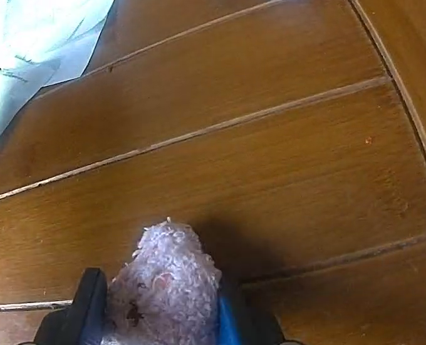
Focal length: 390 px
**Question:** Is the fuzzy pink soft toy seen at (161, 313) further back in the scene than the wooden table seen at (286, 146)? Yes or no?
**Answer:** No.

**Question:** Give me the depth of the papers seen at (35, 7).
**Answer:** Around 27.0cm.

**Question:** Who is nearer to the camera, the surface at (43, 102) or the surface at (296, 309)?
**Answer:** The surface at (296, 309).

